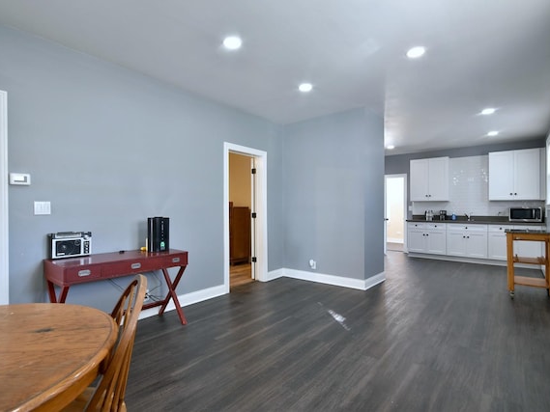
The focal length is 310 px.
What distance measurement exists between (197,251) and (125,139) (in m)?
1.56

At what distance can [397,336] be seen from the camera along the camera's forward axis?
9.40ft

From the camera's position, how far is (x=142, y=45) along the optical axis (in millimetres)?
2734

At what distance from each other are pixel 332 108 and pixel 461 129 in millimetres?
2801

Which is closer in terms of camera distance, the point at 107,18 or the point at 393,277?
the point at 107,18

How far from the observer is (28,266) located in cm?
251

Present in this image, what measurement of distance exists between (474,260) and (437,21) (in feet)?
18.8

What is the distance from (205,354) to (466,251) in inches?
242

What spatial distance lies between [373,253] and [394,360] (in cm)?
239

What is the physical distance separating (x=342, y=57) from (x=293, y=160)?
236 cm

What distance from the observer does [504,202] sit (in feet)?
22.2

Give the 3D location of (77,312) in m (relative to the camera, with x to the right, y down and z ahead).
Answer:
(-0.82, 0.44, 1.26)

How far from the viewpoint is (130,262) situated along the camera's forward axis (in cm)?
271

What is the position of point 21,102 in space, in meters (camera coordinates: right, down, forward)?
(-2.09, -0.85, 2.49)

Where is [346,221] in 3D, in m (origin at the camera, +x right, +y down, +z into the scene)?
(1.05, 0.23, 4.61)

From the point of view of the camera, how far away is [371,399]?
6.31 ft

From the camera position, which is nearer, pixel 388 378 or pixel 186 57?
pixel 388 378

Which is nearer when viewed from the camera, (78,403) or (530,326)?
(78,403)

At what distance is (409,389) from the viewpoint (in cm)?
204

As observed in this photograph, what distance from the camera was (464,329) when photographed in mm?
3054

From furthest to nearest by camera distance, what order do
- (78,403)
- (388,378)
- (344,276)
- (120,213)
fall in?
(344,276) > (120,213) > (388,378) > (78,403)

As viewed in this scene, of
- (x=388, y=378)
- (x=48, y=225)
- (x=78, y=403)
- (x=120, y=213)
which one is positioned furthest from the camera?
(x=120, y=213)

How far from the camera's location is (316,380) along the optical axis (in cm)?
213
